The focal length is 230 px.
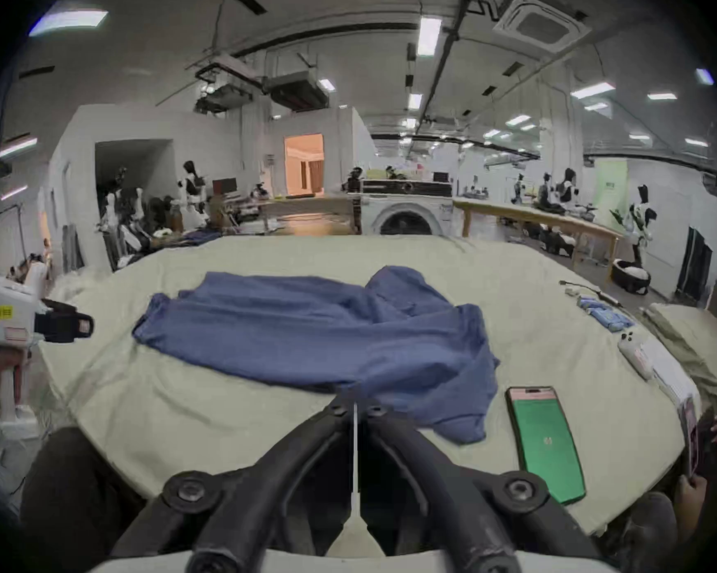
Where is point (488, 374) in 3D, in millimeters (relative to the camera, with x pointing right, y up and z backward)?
(177, -118, -271)

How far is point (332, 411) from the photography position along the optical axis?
0.09 m

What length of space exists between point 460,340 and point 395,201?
1.24 m

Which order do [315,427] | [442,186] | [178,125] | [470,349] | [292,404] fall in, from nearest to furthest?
[315,427]
[292,404]
[470,349]
[442,186]
[178,125]

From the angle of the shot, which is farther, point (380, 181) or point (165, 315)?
point (380, 181)

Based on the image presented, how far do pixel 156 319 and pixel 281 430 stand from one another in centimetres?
38.8

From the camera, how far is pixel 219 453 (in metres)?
0.17

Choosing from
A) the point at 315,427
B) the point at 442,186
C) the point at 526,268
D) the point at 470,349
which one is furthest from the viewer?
the point at 442,186

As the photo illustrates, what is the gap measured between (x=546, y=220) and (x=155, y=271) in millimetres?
2135

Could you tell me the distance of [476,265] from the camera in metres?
0.69

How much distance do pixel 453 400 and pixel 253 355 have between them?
0.27 metres

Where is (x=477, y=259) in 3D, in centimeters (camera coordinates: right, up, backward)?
(41.2, 9.6, -74.0)

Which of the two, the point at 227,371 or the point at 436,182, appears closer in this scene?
the point at 227,371

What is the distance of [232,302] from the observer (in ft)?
1.46

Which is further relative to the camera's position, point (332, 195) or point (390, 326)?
point (332, 195)

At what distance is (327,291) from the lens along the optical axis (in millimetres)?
492

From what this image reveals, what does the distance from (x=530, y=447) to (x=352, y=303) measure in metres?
0.37

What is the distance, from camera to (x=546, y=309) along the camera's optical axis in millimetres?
427

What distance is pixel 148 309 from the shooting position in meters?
0.40

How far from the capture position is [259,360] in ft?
0.98

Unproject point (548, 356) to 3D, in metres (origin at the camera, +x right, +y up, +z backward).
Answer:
(0.315, -0.112, -0.292)

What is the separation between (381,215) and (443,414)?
4.547ft

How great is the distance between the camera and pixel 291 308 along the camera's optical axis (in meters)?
0.43
